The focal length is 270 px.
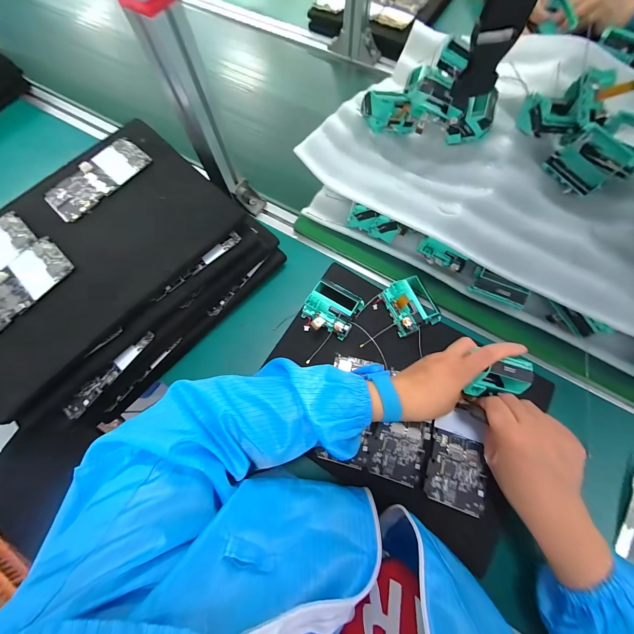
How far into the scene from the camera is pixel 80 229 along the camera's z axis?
1.125 feet

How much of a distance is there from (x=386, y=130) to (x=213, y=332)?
15.67 inches

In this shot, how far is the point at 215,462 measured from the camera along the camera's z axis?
0.247 m

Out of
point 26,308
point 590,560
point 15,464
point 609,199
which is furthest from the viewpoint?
point 15,464

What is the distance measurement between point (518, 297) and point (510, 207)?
118 millimetres

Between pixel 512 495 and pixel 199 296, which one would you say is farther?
pixel 199 296

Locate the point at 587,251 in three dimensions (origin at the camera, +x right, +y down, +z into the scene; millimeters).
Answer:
(334, -81, 338)

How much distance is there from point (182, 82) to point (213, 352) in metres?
0.343

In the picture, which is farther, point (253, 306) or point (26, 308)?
point (253, 306)

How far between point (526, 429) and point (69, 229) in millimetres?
564

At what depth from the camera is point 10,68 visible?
561 millimetres

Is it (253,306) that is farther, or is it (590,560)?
(253,306)

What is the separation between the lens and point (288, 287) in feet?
1.530

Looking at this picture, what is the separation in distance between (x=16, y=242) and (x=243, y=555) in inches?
16.85

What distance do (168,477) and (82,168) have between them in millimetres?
399

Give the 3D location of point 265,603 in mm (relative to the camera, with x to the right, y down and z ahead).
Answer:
(-33, 183, 175)

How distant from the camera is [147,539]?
0.590ft

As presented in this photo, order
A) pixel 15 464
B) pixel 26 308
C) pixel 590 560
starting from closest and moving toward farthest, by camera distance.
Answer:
pixel 590 560, pixel 26 308, pixel 15 464

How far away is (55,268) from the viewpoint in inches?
12.56

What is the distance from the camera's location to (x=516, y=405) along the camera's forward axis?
0.293 meters

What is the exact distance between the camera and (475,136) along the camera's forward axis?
1.307 ft

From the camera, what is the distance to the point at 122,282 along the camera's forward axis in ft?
1.043

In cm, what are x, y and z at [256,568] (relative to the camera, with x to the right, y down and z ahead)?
(-4.2, 17.5, 19.1)
